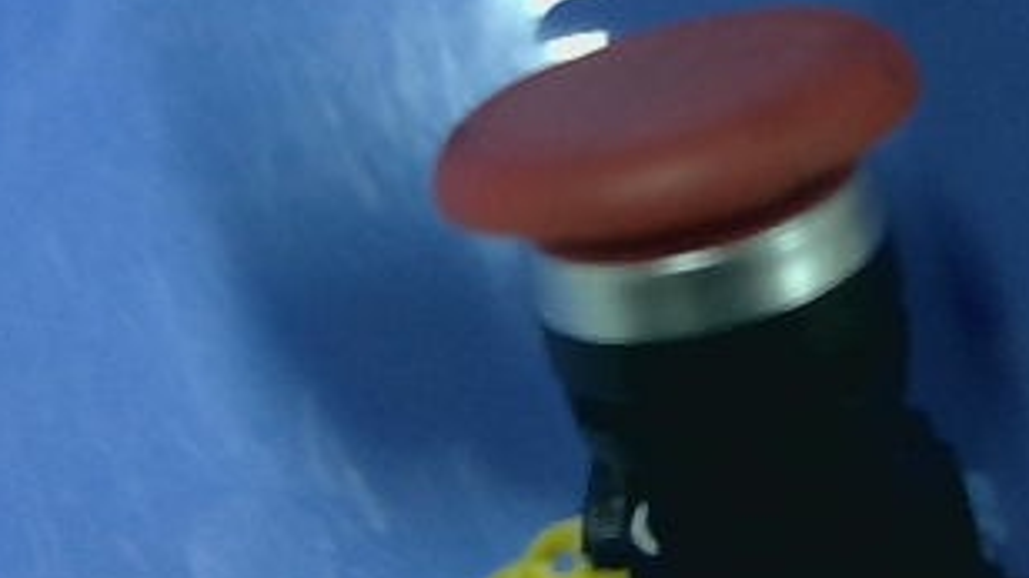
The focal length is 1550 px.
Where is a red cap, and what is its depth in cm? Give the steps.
Location: (689, 135)
Endpoints: (434, 186), (916, 90)
Apparent size = sqrt((916 - 434)^2 + (186 - 90)^2) = 491 px
True size ≈ 3.6 cm
Depth = focal length * true size / apparent size = 1550 * 3.6 / 491 = 11.4 cm
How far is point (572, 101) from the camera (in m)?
0.117
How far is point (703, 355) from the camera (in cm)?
11.2
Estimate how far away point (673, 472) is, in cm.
11.7
